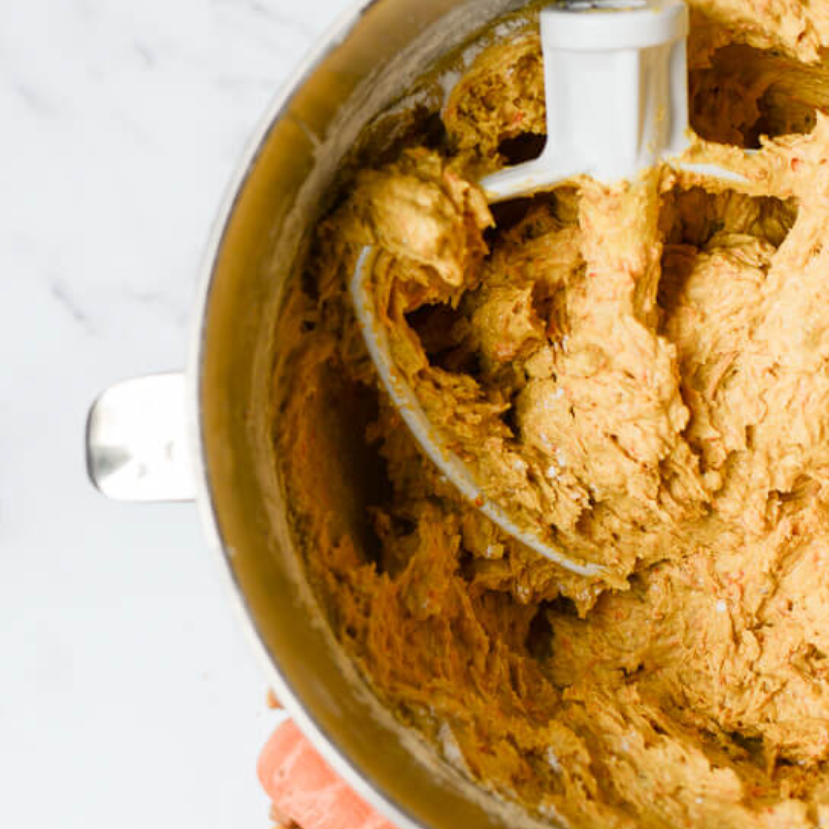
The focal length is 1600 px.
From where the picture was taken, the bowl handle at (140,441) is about 13.1 inches away.
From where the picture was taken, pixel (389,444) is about 15.2 inches away.
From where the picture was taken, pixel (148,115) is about 17.2 inches away.
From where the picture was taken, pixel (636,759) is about 14.4 inches away.
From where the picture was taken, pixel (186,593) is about 17.8 inches away.
